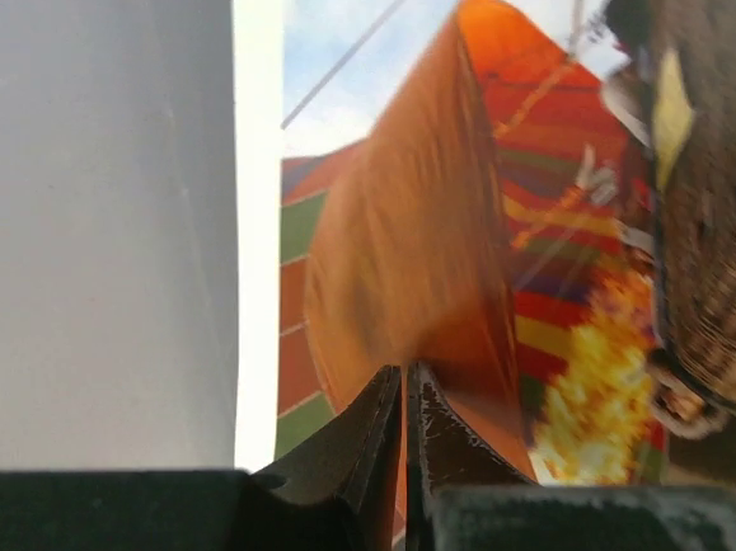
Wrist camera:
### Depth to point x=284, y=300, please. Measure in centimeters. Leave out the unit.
16.8

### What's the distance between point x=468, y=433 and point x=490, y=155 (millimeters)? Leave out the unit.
52

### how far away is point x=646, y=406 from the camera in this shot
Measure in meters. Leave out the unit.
0.104

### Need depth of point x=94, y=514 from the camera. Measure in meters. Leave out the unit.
0.033

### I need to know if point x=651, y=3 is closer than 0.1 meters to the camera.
Yes

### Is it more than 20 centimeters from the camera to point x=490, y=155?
No

